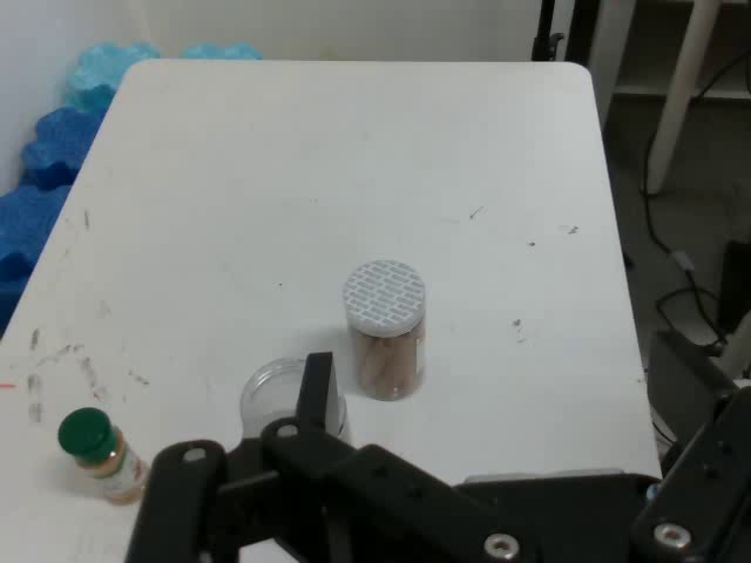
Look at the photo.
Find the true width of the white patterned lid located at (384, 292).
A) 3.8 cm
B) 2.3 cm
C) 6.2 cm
C
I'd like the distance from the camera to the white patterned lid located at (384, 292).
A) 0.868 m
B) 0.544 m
B
